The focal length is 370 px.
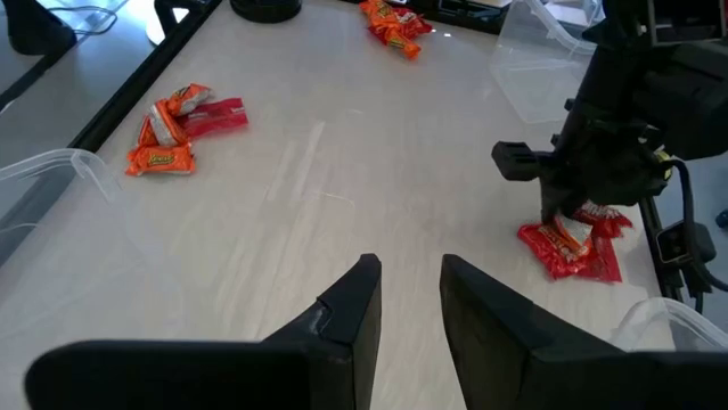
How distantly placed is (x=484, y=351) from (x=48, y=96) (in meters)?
2.255

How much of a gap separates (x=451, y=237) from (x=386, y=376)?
179mm

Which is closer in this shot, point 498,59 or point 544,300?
point 544,300

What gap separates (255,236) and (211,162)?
0.414 feet

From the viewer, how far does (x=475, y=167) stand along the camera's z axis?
51.5 centimetres

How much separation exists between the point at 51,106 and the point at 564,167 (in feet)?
6.897

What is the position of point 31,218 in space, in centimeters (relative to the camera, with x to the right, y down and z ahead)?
(-36.4, 1.4, 40.2)

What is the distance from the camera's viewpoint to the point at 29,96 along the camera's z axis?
168.4 cm

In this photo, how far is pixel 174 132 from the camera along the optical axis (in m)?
0.462

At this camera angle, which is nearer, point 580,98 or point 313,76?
point 580,98

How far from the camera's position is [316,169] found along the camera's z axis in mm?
484

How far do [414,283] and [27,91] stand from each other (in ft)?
7.040

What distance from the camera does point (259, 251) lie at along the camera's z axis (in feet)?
1.356

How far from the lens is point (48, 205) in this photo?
0.415m

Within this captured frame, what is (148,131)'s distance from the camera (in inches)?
18.19

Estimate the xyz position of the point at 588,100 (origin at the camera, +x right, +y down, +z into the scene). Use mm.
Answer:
(212, -98, 345)

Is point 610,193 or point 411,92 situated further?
point 411,92

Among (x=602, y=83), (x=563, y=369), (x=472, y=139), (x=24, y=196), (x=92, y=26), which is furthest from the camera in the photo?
(x=92, y=26)

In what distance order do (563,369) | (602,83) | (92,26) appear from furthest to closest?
(92,26) → (602,83) → (563,369)

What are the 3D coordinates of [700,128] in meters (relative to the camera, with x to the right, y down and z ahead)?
(0.237, -0.054, 0.256)

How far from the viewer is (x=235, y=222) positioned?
43.0 centimetres

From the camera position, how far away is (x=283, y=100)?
0.547 m

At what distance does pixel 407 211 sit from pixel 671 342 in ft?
1.071
